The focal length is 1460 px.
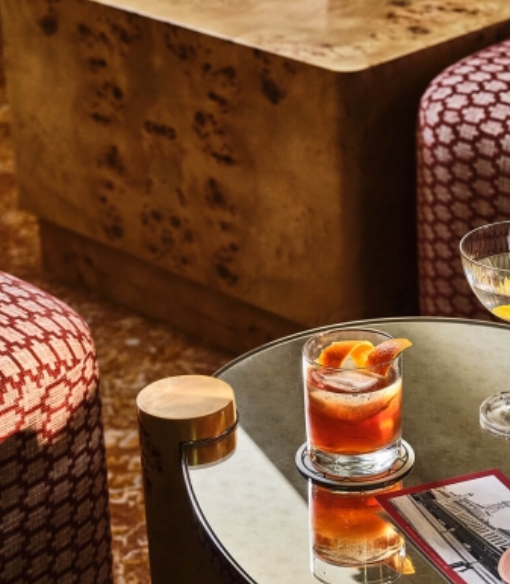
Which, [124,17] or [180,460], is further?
[124,17]

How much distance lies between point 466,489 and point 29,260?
1.35 meters

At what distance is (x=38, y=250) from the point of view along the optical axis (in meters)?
2.22

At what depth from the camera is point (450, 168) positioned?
1.54 metres

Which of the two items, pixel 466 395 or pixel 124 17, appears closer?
pixel 466 395

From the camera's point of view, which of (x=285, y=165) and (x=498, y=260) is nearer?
(x=498, y=260)

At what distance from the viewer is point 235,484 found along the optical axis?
3.12ft

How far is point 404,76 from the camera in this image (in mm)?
1645

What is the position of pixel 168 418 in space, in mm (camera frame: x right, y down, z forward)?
(-58, 84, 975)

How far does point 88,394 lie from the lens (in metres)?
1.16

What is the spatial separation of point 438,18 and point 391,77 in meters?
0.18

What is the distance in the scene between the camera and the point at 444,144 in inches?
60.4

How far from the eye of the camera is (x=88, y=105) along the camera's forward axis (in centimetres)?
189

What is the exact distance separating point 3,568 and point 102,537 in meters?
0.11

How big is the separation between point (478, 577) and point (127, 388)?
40.1 inches

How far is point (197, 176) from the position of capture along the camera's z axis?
1791mm

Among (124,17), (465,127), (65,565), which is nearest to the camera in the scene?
(65,565)

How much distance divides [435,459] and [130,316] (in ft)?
3.55

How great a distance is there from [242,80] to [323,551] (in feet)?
2.95

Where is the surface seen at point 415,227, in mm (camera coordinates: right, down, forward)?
(190, -76, 1718)

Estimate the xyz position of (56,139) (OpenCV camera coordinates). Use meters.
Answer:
(-0.27, -0.20, 1.96)

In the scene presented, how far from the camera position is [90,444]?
46.1 inches

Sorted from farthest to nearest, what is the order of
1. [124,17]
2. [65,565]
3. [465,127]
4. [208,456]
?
[124,17]
[465,127]
[65,565]
[208,456]
